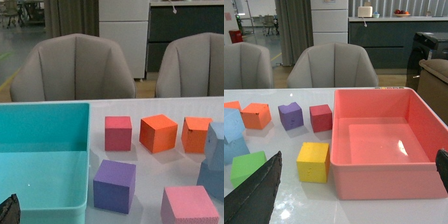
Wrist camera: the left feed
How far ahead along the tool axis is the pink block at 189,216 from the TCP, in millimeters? 161 millimeters
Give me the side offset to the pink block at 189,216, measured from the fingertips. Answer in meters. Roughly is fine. 0.12 meters to the right
